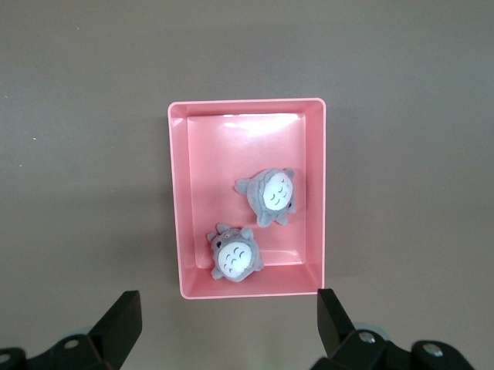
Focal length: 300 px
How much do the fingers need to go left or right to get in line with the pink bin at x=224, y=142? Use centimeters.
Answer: 3.1 cm to the left
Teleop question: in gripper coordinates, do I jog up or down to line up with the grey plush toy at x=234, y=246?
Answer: down
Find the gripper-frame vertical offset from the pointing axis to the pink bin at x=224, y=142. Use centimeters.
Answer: 9.5 cm up
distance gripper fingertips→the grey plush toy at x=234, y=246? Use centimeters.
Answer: 36.0 cm
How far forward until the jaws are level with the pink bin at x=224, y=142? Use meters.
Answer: 0.406 m
